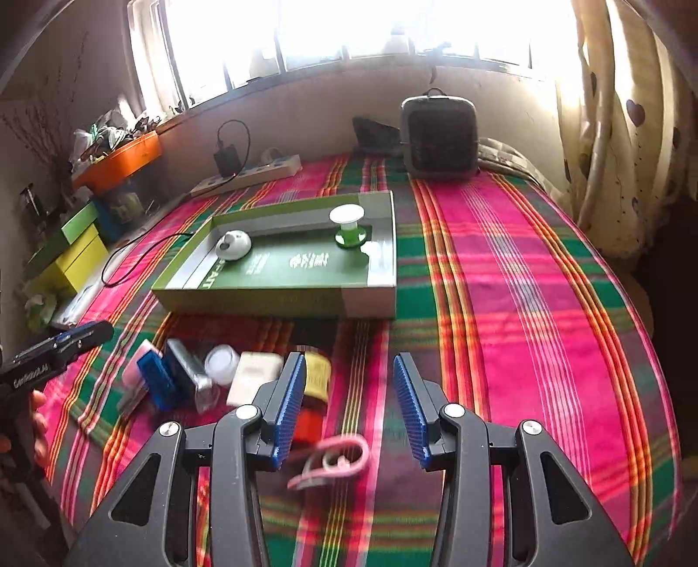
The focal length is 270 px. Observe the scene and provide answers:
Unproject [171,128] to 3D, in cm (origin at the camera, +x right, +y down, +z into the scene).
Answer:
(-46.6, -43.6, 49.8)

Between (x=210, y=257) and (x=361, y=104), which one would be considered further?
(x=361, y=104)

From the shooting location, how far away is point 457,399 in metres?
0.147

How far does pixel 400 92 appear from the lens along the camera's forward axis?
0.430 metres

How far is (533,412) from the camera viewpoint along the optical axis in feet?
0.416

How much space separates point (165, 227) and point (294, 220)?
13.45 inches

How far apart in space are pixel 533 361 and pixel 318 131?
57.3 cm

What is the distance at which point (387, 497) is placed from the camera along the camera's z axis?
0.113m

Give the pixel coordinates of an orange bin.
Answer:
(118, 162)

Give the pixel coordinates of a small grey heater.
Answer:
(439,137)

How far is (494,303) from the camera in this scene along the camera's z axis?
19.4 centimetres

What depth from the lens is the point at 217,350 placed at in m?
0.184

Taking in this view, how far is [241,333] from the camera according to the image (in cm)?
21.5

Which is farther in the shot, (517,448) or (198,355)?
(198,355)

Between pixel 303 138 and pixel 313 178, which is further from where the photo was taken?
pixel 303 138

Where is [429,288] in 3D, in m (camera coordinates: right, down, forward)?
(0.068, -0.003, 0.217)

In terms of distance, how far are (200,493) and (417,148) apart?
0.456m

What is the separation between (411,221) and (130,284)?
419 millimetres

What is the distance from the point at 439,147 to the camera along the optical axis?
0.334 meters
